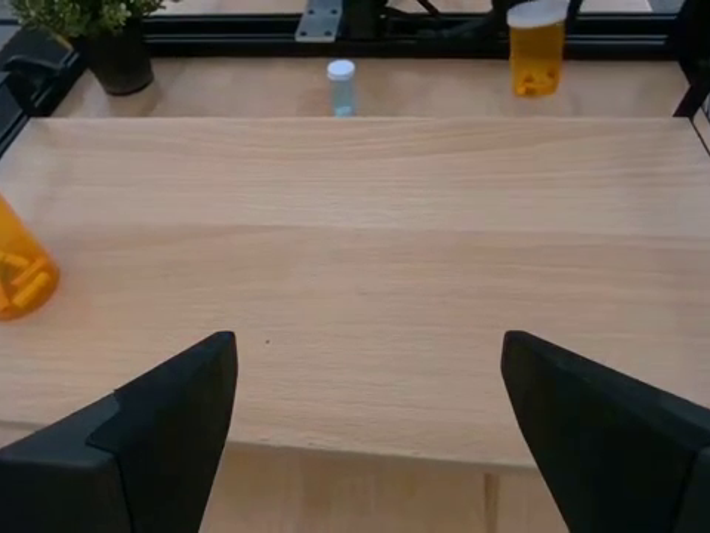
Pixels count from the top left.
When the spot at [619, 302] and the spot at [330, 208] are compared by distance to the camera, the closer is the spot at [619, 302].
Relative to the camera, the spot at [68, 351] sits at a depth of 0.202 m.
Measured from the camera, the spot at [5, 230] is 0.187 m away.
In the real scene, the spot at [330, 208] and the spot at [132, 222] are separated by 0.106 m, point to point.
The depth of the spot at [62, 483] is 0.047 m.
A straight line from the spot at [62, 483] to the spot at [5, 230] would be 0.185 m long.
Measured in 3D, the distance from the spot at [408, 73] to the spot at [619, 302] is 0.442 m.
